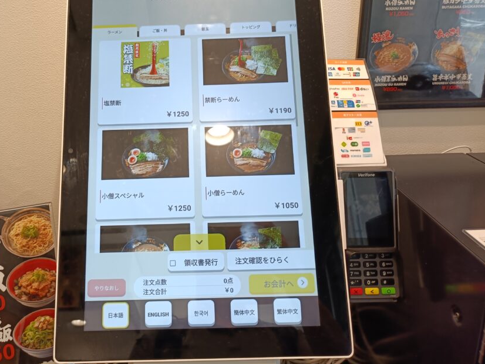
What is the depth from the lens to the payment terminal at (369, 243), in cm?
64.2
